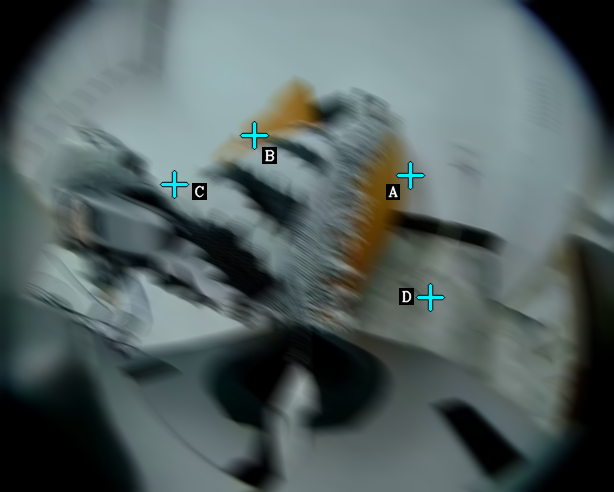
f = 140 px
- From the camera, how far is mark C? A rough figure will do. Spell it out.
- One hundred forty-five centimetres
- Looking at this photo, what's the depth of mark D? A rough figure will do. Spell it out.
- Fifty-five centimetres
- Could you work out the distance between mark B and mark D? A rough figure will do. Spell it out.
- One hundred sixteen centimetres
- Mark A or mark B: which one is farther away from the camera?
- Mark B
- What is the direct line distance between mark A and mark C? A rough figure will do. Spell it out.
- Two hundred forty-three centimetres
